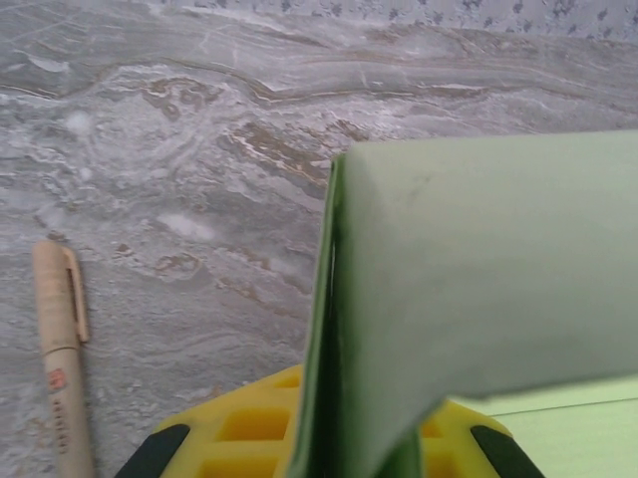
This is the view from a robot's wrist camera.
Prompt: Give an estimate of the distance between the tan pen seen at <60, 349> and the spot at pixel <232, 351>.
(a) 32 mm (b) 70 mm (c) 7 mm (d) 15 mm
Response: (b)

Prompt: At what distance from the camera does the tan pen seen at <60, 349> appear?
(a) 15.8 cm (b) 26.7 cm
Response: (a)

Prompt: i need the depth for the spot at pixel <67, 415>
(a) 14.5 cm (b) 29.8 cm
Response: (a)

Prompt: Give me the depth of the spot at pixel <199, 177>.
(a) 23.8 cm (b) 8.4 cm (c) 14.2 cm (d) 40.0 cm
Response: (a)

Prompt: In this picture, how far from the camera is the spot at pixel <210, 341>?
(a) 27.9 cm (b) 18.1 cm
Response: (b)

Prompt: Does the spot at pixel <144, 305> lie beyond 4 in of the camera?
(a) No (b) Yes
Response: (b)

